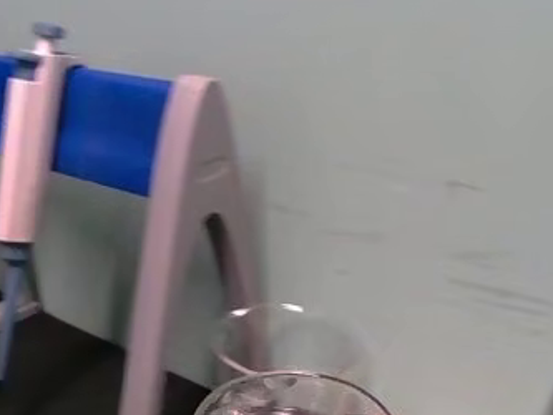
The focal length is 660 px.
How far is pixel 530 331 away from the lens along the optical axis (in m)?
0.38

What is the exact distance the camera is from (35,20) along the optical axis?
55.2cm

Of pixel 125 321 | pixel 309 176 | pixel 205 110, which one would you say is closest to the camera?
pixel 205 110

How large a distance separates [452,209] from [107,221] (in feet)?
1.01

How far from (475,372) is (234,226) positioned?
17.6cm

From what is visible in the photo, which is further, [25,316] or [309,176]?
[25,316]

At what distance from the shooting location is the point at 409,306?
16.65 inches

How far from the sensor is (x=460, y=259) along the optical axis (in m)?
0.40

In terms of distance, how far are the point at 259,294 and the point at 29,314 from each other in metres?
0.29

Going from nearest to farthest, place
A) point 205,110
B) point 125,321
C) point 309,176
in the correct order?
point 205,110, point 309,176, point 125,321

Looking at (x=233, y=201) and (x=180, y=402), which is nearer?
(x=233, y=201)

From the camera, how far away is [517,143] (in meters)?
0.36

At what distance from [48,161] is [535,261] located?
0.30 metres

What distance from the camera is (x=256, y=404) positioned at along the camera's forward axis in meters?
0.16

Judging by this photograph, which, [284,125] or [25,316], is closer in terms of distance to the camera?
[284,125]

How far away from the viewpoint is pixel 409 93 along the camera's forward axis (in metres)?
0.39

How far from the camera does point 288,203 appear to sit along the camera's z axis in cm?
45.5

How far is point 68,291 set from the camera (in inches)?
24.46

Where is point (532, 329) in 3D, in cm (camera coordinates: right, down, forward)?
(14.9, 7.1, 38.3)

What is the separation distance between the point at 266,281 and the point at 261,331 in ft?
0.17

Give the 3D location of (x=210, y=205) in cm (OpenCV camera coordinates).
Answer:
(-3.9, -0.1, 38.3)

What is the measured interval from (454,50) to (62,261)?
0.42 m

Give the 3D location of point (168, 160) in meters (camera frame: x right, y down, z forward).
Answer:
(-0.059, -0.026, 0.359)
